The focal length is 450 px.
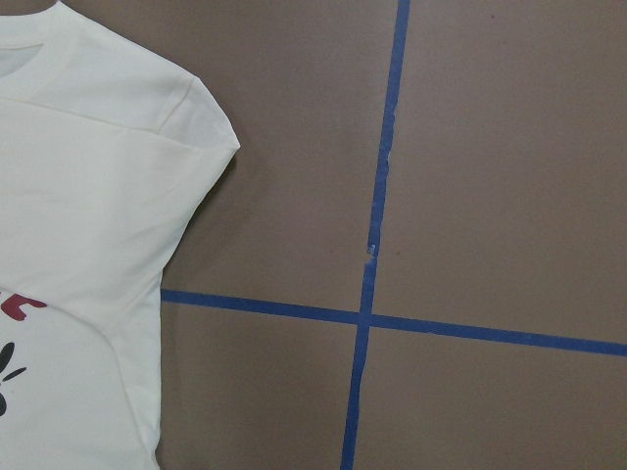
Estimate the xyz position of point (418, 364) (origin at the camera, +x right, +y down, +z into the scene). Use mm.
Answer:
(85, 107, 369)

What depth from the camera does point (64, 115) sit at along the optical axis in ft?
1.24

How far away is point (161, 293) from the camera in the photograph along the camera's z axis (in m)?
0.37

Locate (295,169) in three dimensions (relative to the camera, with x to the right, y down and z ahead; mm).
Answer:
(-16, -53, 376)

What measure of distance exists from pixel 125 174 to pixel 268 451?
0.836ft

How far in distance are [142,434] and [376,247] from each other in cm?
24.0

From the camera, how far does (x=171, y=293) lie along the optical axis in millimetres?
371

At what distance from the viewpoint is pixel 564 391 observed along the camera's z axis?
368 millimetres

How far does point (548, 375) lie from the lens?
0.37m

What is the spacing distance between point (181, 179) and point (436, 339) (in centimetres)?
24.7

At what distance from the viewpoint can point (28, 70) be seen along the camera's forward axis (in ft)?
1.25

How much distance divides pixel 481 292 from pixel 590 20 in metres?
0.25

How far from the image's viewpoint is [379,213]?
1.228 ft

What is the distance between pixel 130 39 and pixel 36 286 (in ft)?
0.72

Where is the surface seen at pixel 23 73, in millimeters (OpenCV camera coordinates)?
(-246, -135, 380)

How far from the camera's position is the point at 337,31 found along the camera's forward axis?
382mm

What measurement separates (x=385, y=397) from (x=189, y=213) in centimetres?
21.9

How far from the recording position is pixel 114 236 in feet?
1.22
